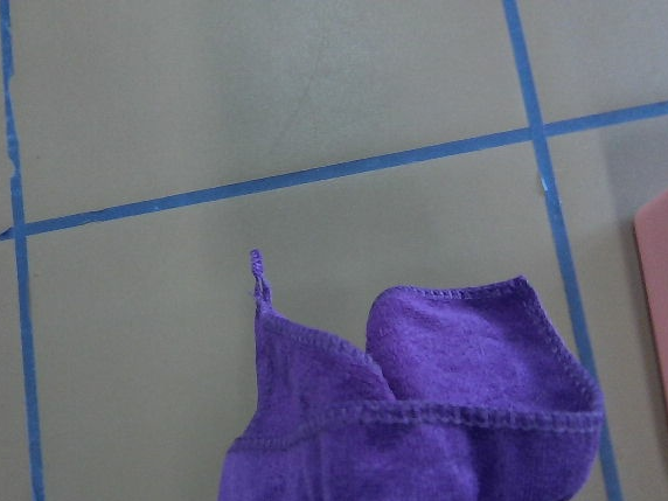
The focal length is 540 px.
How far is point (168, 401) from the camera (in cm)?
39.9
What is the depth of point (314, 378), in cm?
19.9
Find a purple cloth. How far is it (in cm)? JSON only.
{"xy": [419, 446], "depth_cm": 16.8}
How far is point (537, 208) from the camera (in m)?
0.386
